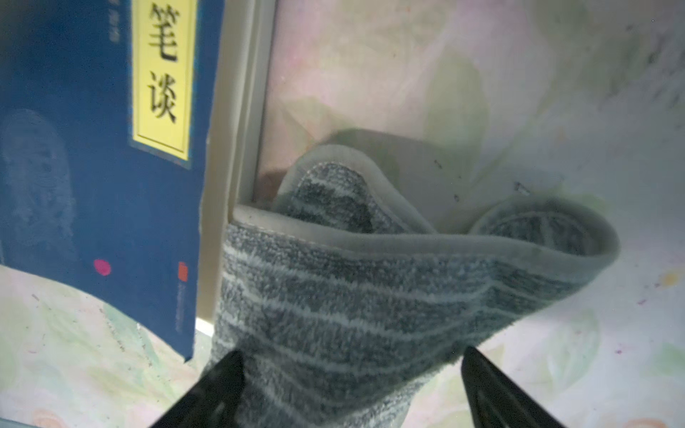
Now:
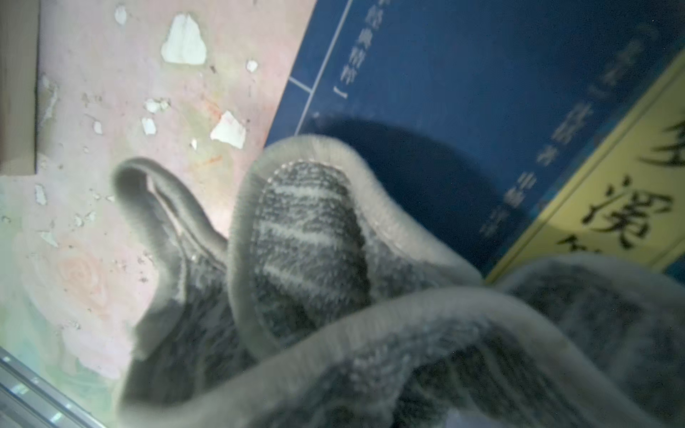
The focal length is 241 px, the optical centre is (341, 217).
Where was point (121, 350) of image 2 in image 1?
out of view
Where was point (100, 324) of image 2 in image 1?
out of view
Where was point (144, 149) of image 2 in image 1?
out of view
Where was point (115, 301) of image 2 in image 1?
out of view
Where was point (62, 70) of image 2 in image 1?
out of view
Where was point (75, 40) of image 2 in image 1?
out of view
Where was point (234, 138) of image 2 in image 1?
out of view
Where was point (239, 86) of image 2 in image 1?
out of view
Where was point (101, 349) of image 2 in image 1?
out of view
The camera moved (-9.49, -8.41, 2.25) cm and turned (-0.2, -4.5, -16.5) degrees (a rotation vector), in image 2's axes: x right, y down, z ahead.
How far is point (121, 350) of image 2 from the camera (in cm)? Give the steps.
Same point in image 1: out of view, so can't triangulate
Depth by eye ≈ 14.7 cm
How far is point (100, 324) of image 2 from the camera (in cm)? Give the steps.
Same point in image 1: out of view, so can't triangulate
Depth by eye ≈ 14.6 cm
